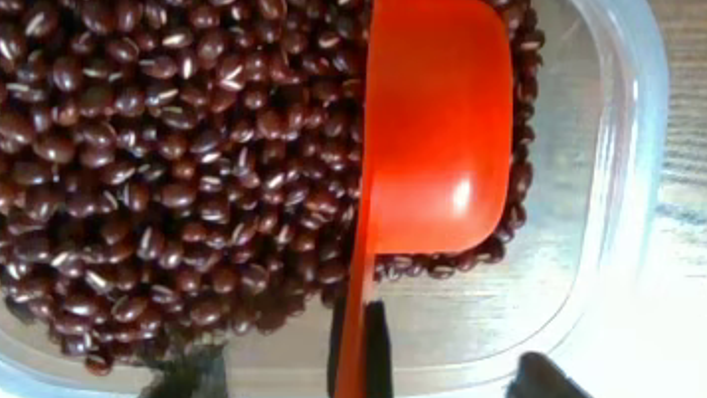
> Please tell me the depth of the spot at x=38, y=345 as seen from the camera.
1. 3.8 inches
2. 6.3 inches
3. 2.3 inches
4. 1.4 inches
2
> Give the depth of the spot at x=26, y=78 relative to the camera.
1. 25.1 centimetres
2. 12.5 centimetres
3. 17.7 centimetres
2
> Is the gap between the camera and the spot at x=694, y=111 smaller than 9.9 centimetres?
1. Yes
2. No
2
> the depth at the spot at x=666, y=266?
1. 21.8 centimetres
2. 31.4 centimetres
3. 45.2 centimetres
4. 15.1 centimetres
1
